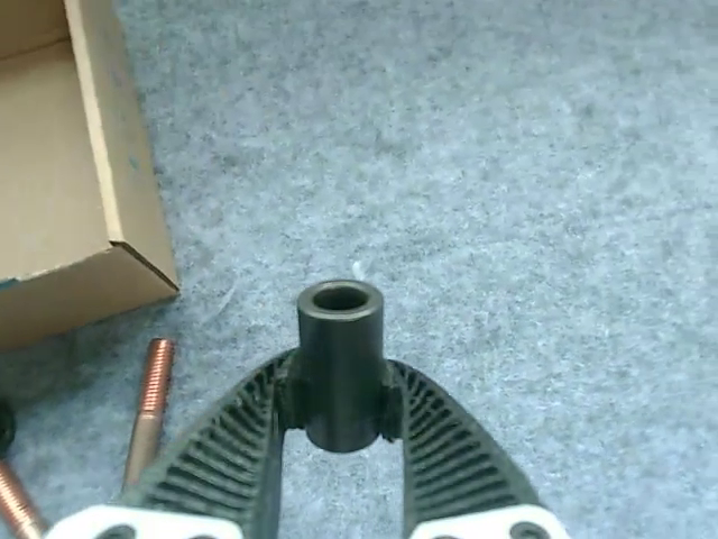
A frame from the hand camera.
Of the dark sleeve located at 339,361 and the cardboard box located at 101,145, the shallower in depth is the dark sleeve.
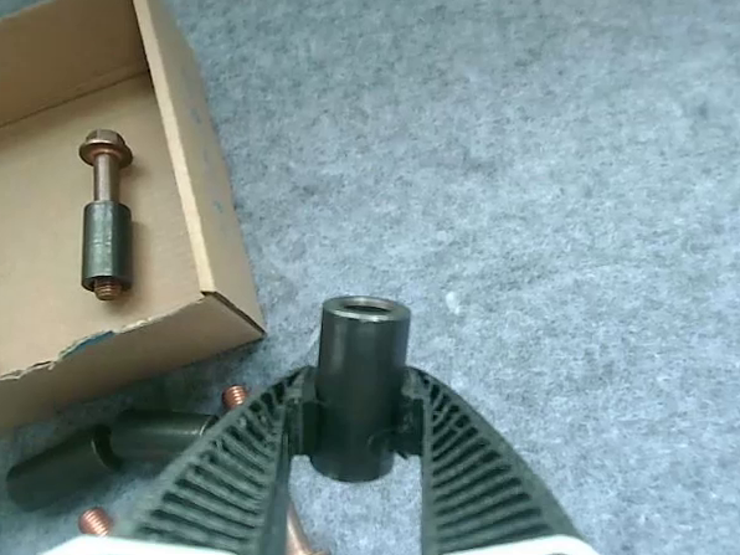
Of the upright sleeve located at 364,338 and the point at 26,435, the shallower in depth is the upright sleeve located at 364,338.
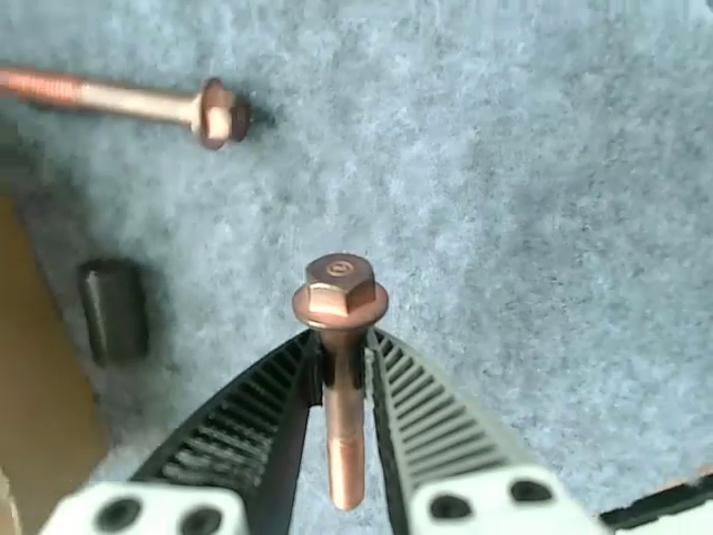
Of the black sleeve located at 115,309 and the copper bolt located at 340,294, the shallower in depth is the copper bolt.
